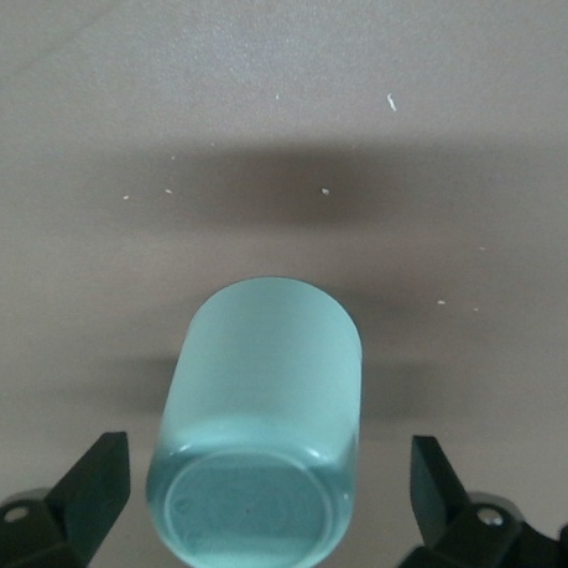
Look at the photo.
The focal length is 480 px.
the light blue cup fingertip range	4 centimetres
